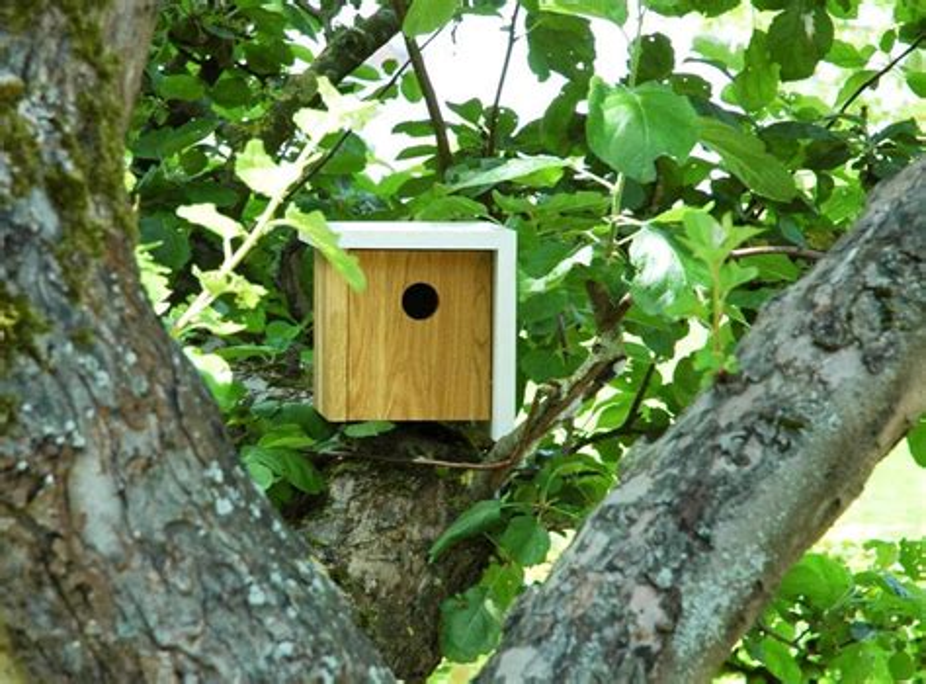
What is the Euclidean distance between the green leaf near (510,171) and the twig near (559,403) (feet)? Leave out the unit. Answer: 0.8
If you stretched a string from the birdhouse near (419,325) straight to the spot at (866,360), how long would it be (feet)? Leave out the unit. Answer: 1.8
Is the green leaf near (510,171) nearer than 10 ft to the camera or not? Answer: Yes.
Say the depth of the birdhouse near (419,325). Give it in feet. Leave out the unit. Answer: 6.5
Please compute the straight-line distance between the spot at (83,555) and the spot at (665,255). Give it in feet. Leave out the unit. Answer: 1.9
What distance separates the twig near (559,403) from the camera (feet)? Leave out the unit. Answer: 6.4
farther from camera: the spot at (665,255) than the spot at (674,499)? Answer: Yes.
